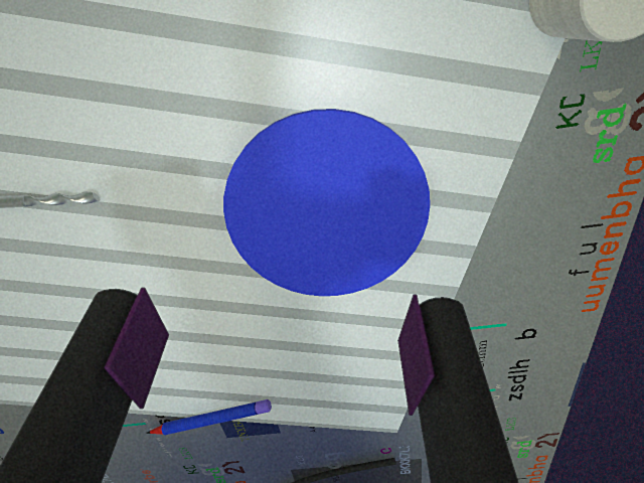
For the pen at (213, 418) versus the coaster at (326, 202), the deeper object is the pen.
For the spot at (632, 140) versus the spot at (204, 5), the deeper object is the spot at (632, 140).
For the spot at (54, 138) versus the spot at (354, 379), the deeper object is the spot at (354, 379).
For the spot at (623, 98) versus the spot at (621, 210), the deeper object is the spot at (621, 210).
